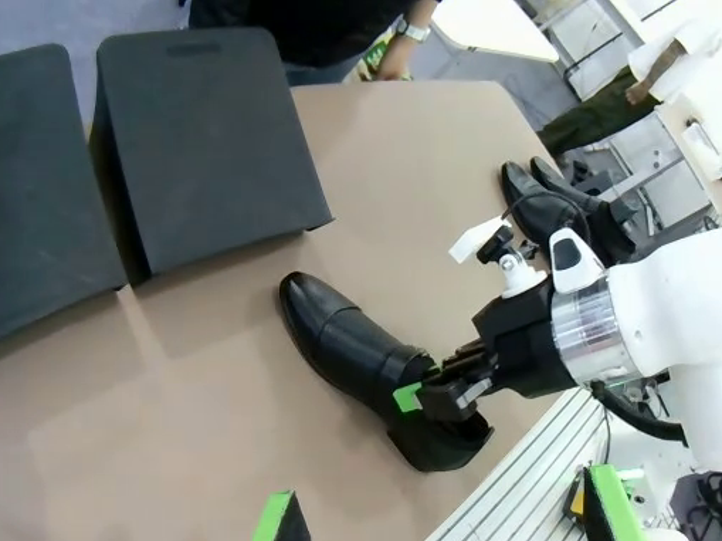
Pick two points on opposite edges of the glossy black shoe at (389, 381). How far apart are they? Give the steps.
Physical size ≈ 27.1 cm
Opposite edges: (284, 278), (470, 459)
Apparent size = √((470 - 284)² + (459 - 278)²) = 260 px
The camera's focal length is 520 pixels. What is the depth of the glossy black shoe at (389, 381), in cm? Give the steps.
Distance from the camera = focal length × physical size / apparent size = 520 × 27.1 / 260 = 54.2 cm
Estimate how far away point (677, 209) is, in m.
3.80
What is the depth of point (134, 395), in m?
0.41
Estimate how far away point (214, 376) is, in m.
0.47
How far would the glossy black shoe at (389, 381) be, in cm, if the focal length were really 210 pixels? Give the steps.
Distance from the camera = focal length × physical size / apparent size = 210 × 27.1 / 260 = 21.9 cm
